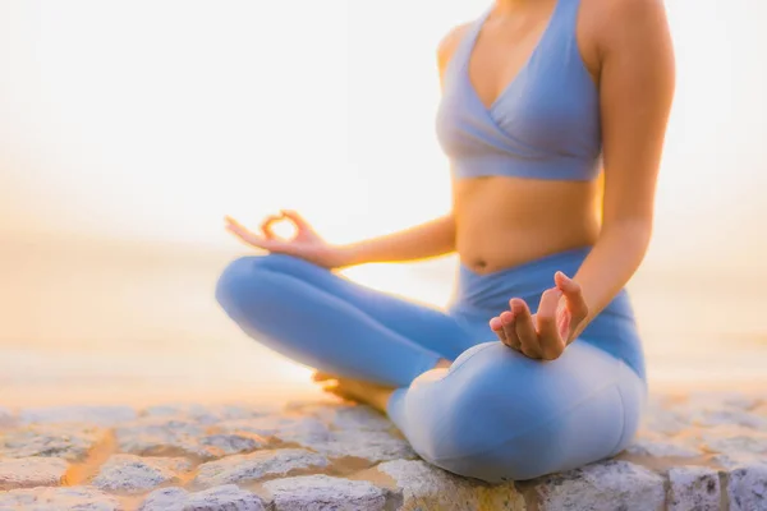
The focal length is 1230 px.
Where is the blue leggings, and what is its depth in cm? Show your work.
Location: (462, 396)
Endpoints: (220, 285), (630, 434)
Apparent span = sqrt((630 - 220)^2 + (434 - 285)^2) = 436 px
True span ≈ 66.0 cm
Distance = focal length * true span / apparent span = 1230 * 66.0 / 436 = 186.2 cm
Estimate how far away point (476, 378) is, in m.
1.716
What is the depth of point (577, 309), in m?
1.629
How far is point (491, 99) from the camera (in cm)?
195.7
